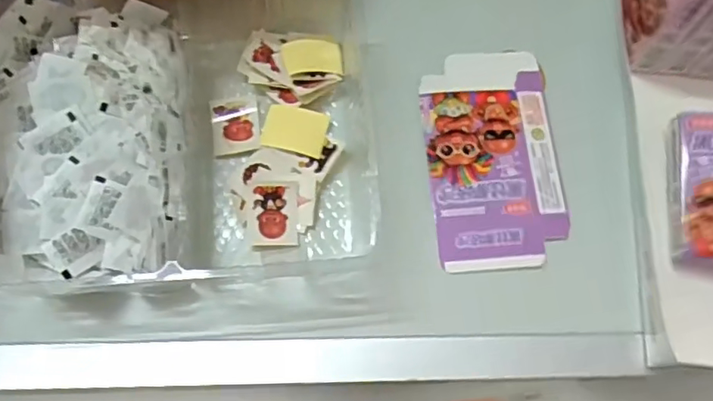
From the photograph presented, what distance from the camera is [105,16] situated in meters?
0.359

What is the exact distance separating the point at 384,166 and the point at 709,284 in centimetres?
20.7

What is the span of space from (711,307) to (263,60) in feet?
1.020

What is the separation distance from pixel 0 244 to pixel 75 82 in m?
0.098

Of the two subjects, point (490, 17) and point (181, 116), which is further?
point (490, 17)

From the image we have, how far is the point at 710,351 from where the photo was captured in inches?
12.69

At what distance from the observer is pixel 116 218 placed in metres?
0.314

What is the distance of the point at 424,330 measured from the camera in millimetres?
338

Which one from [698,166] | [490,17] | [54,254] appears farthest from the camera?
[490,17]

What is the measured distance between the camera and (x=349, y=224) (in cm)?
35.2

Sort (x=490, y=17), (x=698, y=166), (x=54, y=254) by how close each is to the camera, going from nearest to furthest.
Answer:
1. (x=54, y=254)
2. (x=698, y=166)
3. (x=490, y=17)

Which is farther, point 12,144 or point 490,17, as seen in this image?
point 490,17

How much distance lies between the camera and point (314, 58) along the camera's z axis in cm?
37.6

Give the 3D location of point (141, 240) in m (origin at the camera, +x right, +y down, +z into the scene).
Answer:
(-0.118, 0.022, 0.317)

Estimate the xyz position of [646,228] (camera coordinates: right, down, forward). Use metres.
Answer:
(0.181, 0.017, 0.360)

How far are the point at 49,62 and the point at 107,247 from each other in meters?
0.111

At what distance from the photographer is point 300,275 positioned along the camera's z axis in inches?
13.44

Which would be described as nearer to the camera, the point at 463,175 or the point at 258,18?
the point at 463,175

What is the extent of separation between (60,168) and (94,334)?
0.313ft

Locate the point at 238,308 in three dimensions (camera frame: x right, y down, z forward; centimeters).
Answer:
(-6.9, 6.3, 33.6)

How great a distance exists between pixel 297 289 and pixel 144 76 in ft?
0.516

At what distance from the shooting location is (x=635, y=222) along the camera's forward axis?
0.361m

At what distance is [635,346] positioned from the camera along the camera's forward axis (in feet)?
1.102
